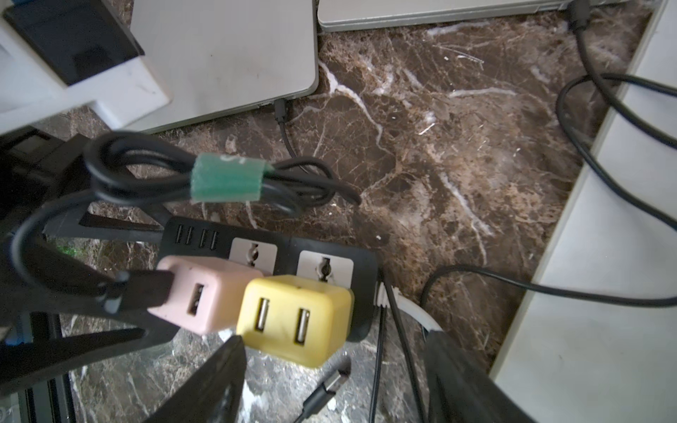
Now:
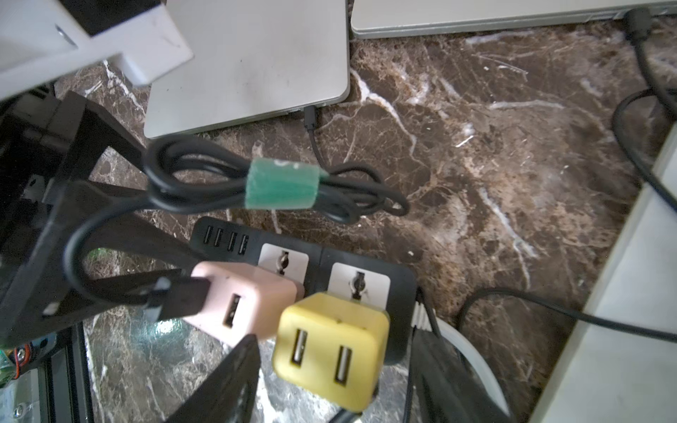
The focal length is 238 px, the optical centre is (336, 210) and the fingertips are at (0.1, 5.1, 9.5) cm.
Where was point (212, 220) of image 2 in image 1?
[183, 219]
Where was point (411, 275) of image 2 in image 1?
[374, 258]
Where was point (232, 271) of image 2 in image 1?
[195, 263]
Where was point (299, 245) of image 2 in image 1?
[269, 236]
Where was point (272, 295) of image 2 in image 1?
[235, 282]
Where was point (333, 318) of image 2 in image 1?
[293, 285]
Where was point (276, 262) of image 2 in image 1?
[246, 254]
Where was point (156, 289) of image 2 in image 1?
[116, 281]
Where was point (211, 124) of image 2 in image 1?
[184, 119]
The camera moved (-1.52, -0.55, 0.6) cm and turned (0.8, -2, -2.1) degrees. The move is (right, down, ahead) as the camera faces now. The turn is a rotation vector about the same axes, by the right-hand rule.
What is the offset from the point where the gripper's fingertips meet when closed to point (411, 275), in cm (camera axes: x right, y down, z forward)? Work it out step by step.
In image 1: (374, 258)
Lens distortion: small
Corrected for the turn = (374, 258) rotated by (-0.8, 2, 2.1) degrees = (381, 263)
Parallax in x = 381 - 411 = -30 px
Pixels from centre = 381 - 336 = 45 px
Depth = (focal length · move right - pixels from centre · move ahead) / parallax = (238 · (-1.52) - 45 · 0.6) / (-30) = (-361.76 - 27) / (-30) = -388.76 / (-30) = 13.0 cm
Right of the camera ≈ 4.1 cm
Down from the camera ≈ 3.3 cm
Offset = (right, down, depth) - fingertips = (4.1, 3.3, 13.0) - (0.1, 5.1, 9.5) = (4.0, -1.8, 3.5) cm
Between the fingers? no
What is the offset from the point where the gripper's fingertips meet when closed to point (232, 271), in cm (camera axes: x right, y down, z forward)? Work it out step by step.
In image 1: (195, 263)
Lens distortion: small
Corrected for the turn = (195, 263) rotated by (-0.8, 2, 2.1) degrees = (204, 260)
Parallax in x = 204 - 232 = -28 px
Pixels from centre = 204 - 336 = -132 px
Depth = (focal length · move right - pixels from centre · move ahead) / parallax = (238 · (-1.52) - (-132) · 0.6) / (-28) = (-361.76 - (-79.2)) / (-28) = -282.56 / (-28) = 10.1 cm
Right of the camera ≈ -4.4 cm
Down from the camera ≈ 2.4 cm
Offset = (right, down, depth) - fingertips = (-4.4, 2.4, 10.1) - (0.1, 5.1, 9.5) = (-4.5, -2.7, 0.6) cm
Between the fingers? no
